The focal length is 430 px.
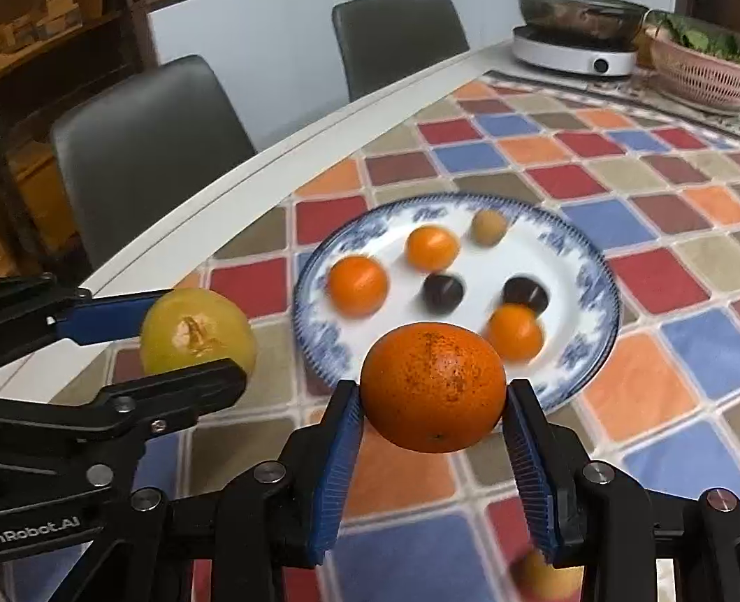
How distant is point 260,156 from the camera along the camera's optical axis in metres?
0.500

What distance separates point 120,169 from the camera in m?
0.683

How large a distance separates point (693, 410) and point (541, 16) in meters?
0.726

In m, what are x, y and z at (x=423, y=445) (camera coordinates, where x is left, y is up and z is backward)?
(-0.014, -0.039, -0.112)

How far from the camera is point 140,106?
0.682 metres

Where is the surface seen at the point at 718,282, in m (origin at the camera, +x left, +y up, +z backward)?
(-0.270, 0.010, -0.256)

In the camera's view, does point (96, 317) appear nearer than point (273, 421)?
Yes

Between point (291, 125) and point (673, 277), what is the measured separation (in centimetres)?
108.0

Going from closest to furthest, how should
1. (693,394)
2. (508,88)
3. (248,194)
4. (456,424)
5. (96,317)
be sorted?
(456,424) < (96,317) < (693,394) < (248,194) < (508,88)

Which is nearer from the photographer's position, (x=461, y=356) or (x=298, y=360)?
(x=461, y=356)

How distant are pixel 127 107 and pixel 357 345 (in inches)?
28.54

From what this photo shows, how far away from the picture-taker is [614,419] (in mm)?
204

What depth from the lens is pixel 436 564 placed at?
171 millimetres

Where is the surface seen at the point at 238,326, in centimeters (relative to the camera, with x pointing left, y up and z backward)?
(4.8, -1.0, -15.3)

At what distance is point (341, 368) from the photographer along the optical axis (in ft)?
0.813

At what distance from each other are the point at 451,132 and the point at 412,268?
259 millimetres

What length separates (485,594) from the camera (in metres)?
0.156

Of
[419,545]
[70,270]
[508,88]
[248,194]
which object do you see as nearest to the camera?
[419,545]

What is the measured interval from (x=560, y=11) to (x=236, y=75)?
2.459 ft

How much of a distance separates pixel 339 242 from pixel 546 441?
0.869 ft

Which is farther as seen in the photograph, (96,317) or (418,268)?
(418,268)

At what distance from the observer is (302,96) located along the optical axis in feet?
3.633

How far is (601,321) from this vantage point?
23.9 cm
